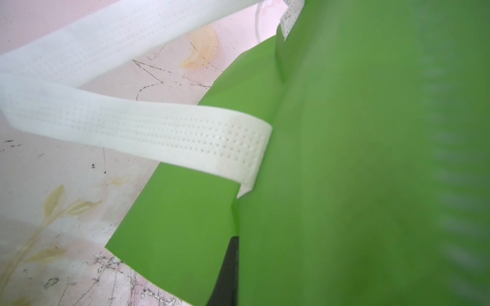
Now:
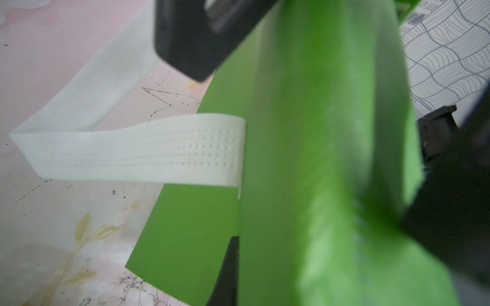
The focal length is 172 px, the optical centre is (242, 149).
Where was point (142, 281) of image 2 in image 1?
[119, 262]
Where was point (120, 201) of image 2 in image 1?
[100, 176]
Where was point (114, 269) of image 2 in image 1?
[88, 248]
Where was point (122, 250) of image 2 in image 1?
[98, 228]
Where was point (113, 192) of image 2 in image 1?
[93, 166]
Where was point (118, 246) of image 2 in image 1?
[94, 224]
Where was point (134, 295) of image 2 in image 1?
[109, 276]
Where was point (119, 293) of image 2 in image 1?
[92, 273]
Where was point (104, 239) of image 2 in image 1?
[78, 215]
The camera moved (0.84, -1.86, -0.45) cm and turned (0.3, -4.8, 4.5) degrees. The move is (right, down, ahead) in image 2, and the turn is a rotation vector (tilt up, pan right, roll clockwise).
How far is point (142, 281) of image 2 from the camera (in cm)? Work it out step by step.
Match in image 1: (119, 262)
Lens distortion: small, but non-square pixels can throw off triangulation
Depth ~ 19.6 cm
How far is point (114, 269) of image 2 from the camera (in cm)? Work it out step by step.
Match in image 1: (88, 248)
Lens distortion: small, but non-square pixels can throw off triangulation
Depth ~ 19.1 cm
